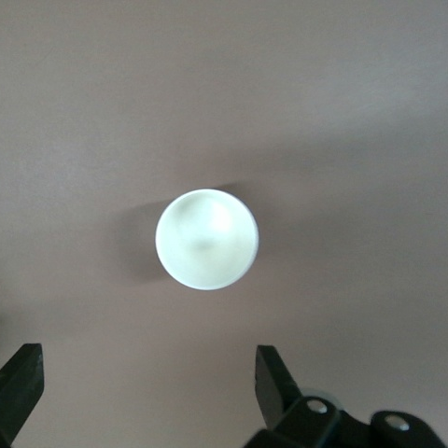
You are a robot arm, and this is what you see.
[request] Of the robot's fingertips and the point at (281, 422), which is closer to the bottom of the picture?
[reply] the point at (281, 422)
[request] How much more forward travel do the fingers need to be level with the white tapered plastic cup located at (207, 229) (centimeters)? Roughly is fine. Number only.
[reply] 20
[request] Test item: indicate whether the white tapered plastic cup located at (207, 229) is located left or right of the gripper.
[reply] right
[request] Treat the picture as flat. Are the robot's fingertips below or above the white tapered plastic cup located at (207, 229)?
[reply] below
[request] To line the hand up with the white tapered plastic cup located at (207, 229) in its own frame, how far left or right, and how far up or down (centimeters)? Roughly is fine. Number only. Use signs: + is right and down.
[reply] (4, -4)
